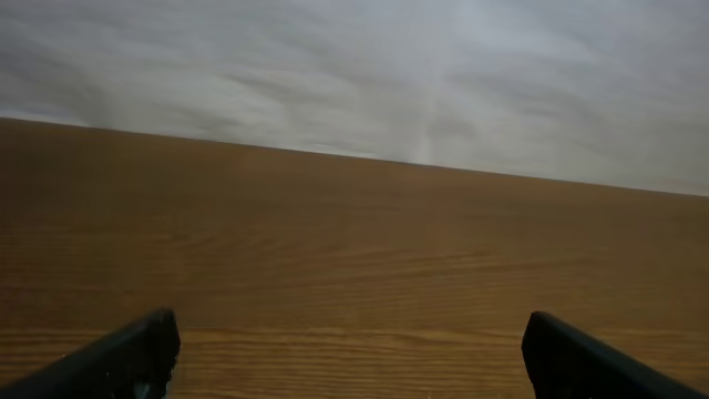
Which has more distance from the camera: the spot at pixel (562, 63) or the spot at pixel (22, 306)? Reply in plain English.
Comparing the spot at pixel (22, 306) with the spot at pixel (562, 63), the object at greater depth is the spot at pixel (562, 63).
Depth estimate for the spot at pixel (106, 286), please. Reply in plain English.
The spot at pixel (106, 286) is at a depth of 12.4 inches.
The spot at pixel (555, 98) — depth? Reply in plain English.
The spot at pixel (555, 98) appears at a camera distance of 25.7 inches.
